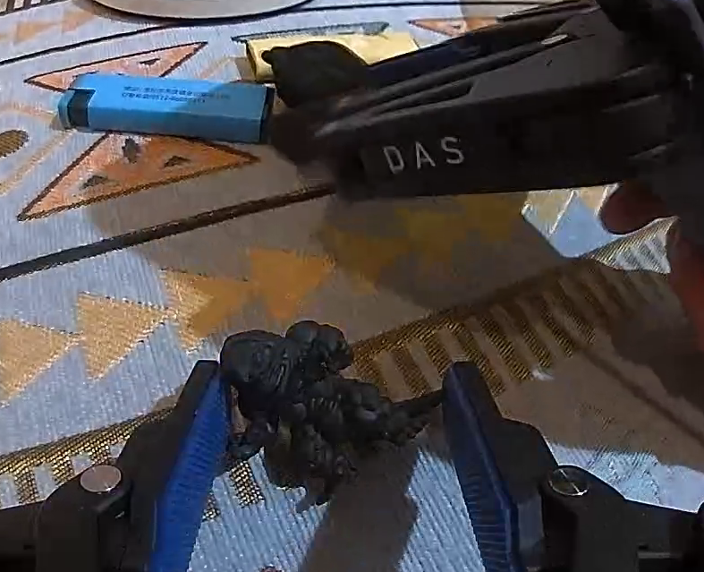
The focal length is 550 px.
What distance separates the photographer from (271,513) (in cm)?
12.1

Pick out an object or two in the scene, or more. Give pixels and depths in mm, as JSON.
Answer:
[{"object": "blue bar", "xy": [168, 102], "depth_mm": 183}, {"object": "small black figurine", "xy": [302, 397], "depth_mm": 113}]

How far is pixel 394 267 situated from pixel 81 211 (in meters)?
0.103

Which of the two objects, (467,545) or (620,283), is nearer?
(467,545)

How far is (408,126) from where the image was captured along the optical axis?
0.360 ft

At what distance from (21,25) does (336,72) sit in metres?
0.179

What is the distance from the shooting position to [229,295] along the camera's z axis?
15.5 centimetres

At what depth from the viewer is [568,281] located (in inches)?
7.10

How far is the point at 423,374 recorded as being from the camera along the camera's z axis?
0.150 m

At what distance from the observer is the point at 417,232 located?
0.597 feet

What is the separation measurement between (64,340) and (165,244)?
4.4cm

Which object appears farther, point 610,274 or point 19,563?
point 610,274

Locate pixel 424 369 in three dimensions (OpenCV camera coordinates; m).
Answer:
(0.020, 0.023, 0.151)

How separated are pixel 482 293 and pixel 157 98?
0.132m

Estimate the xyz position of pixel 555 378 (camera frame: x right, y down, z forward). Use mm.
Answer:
(61, 28, 156)

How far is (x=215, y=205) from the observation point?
17.4 cm

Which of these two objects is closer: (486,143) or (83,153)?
(486,143)

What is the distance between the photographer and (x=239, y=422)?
11.6cm
